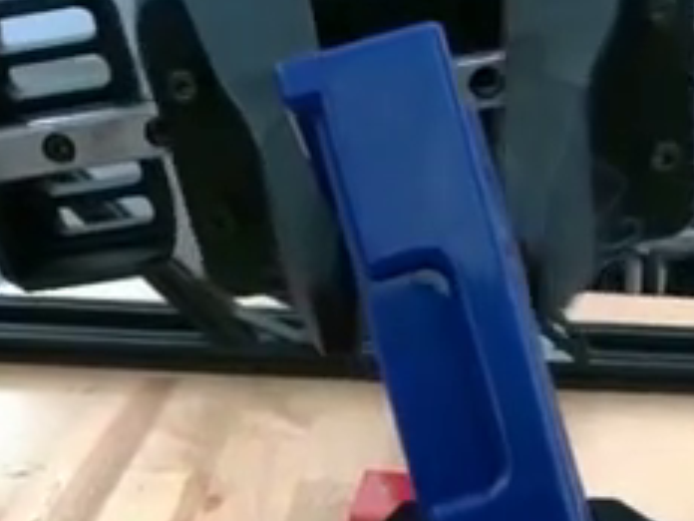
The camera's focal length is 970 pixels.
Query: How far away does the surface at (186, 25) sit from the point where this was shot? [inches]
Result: Approximately 6.6 inches.
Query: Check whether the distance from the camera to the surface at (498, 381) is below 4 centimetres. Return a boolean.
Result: false
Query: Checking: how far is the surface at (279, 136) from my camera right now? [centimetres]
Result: It's 15.8 centimetres away.
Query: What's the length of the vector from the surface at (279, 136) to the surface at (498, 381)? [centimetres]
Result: About 8.2 centimetres, straight-line.
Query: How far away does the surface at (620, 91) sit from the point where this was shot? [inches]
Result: 6.5 inches.
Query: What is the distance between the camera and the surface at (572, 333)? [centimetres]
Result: That's 63.7 centimetres.
